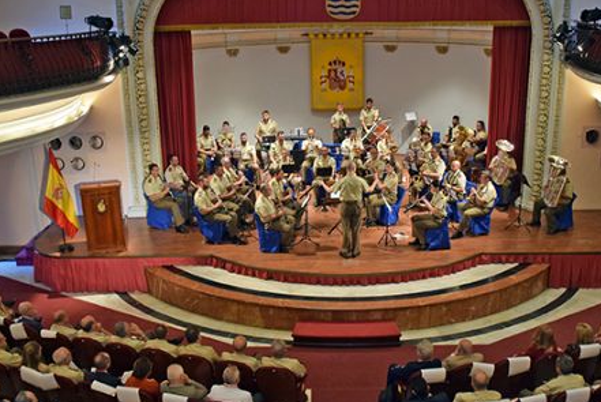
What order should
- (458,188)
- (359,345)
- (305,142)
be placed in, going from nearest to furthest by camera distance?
(359,345) → (458,188) → (305,142)

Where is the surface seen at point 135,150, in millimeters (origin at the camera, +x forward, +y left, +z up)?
(13826, 3029, 925)

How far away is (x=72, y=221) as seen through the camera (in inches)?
457

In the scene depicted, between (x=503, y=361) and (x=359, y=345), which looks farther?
(x=359, y=345)

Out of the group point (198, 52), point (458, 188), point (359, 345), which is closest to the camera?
point (359, 345)

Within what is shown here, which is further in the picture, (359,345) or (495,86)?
(495,86)

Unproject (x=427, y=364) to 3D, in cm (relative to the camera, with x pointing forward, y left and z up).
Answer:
(708, -120, -155)

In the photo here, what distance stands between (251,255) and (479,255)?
342 cm

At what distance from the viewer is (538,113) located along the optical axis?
13459 millimetres

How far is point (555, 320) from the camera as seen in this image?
403 inches

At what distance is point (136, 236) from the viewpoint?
494 inches

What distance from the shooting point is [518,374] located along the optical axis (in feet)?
23.4

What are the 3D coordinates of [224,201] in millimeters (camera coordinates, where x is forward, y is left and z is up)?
(12074, 1227, -1)

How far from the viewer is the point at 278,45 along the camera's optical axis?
58.5ft

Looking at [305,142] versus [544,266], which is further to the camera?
[305,142]

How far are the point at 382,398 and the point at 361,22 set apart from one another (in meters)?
7.85

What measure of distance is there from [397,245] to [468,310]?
185cm

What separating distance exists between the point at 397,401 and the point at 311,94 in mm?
11606

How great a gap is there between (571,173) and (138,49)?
26.5 ft

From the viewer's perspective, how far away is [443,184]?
12.4m

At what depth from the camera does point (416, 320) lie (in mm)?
10007

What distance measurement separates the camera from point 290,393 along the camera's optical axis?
7.24m

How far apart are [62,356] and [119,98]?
7.35 metres
